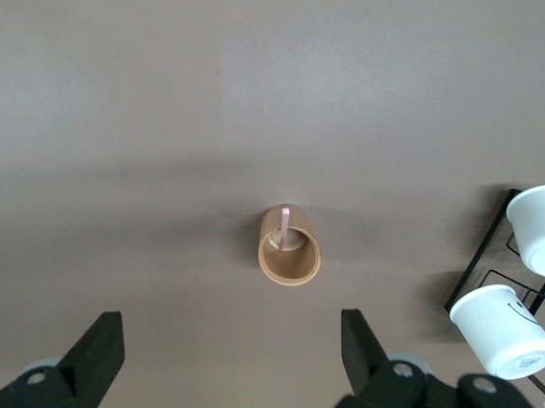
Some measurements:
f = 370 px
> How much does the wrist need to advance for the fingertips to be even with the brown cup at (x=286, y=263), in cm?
34.1 cm
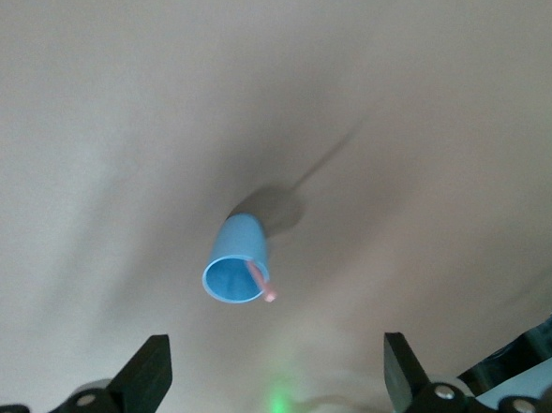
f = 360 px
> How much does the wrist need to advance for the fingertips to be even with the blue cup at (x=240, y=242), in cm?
26.9 cm
